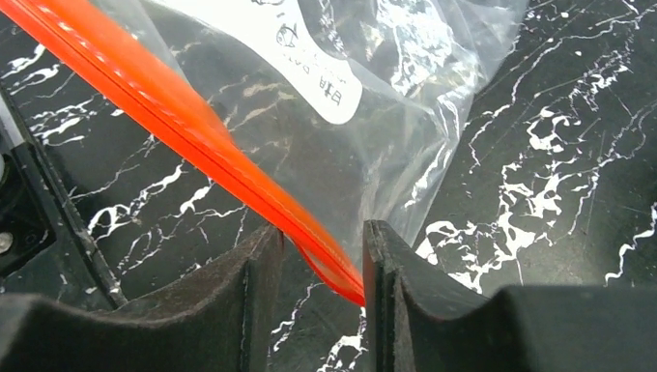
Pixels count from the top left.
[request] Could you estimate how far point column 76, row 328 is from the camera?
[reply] 4.0 cm
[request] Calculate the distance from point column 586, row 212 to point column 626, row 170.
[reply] 4.8 cm
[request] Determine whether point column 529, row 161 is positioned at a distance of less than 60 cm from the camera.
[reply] Yes
